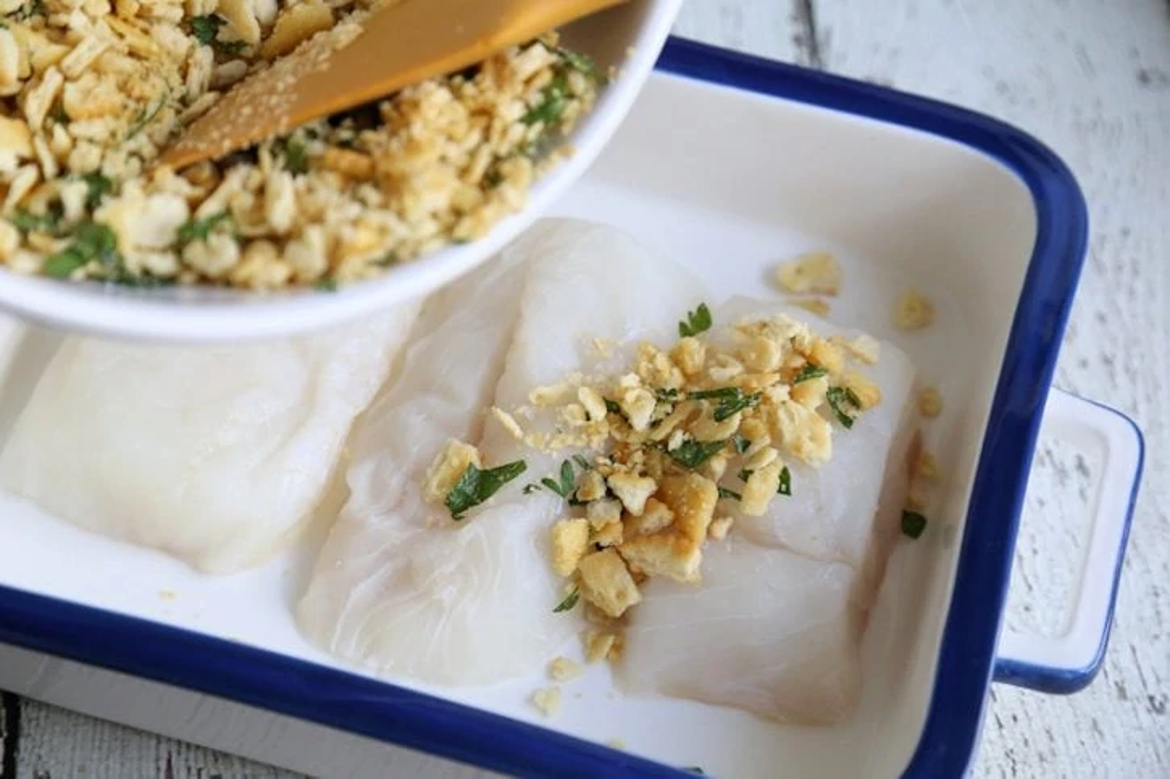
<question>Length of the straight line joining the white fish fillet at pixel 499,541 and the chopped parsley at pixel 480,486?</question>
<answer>Measured in 3D, the distance from the white fish fillet at pixel 499,541 to the chopped parsley at pixel 480,486 is 0.019 m.</answer>
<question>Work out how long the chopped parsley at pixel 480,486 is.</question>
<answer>Lengthwise, the chopped parsley at pixel 480,486 comes in at around 0.023 m.</answer>
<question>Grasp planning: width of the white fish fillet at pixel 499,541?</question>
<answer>The real-world width of the white fish fillet at pixel 499,541 is close to 0.057 m.</answer>
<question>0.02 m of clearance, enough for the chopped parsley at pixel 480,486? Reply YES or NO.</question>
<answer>YES</answer>
